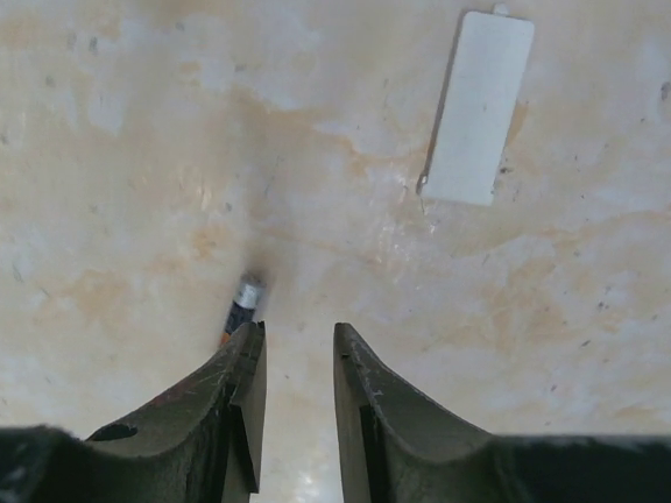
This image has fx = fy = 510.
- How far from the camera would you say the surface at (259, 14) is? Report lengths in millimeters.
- Roughly 160mm.
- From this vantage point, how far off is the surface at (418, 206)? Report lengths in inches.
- Roughly 7in.
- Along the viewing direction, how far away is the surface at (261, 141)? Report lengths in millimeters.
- Roughly 173mm.
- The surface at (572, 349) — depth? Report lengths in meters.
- Roughly 0.21m.
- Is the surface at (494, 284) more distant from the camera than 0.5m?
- No.
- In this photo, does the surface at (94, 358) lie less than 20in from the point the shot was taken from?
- Yes.
